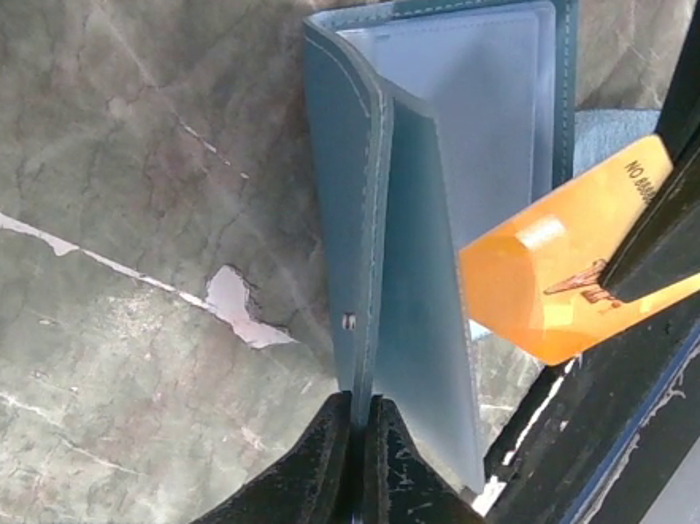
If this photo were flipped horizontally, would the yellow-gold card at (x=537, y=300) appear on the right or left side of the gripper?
left
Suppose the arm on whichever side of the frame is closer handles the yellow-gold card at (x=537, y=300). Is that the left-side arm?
no
